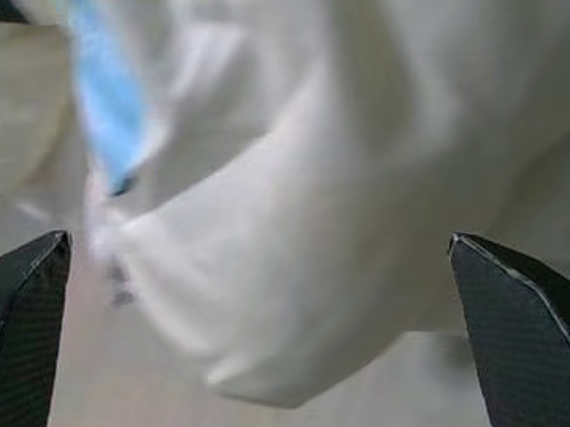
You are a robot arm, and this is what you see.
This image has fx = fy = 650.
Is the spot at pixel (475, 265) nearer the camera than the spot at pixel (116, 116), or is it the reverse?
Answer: Closer: the spot at pixel (475, 265)
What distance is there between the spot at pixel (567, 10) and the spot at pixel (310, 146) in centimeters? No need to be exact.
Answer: 5 cm
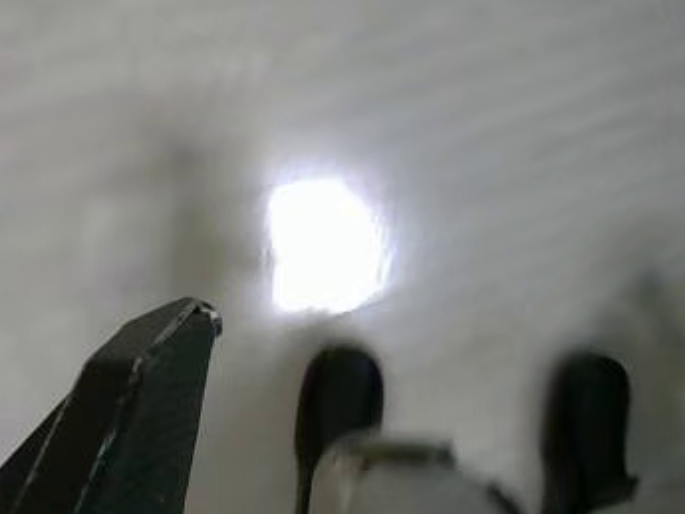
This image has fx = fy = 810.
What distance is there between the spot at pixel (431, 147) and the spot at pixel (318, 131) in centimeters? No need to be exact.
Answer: 10 cm
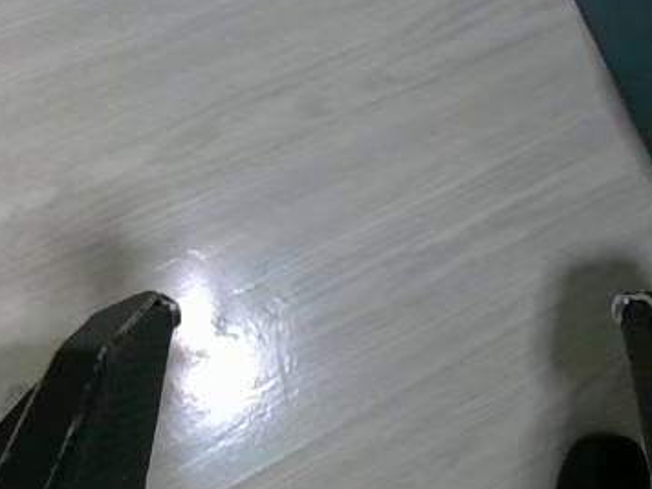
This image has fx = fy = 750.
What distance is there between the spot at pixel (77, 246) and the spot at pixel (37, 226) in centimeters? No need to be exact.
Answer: 3 cm
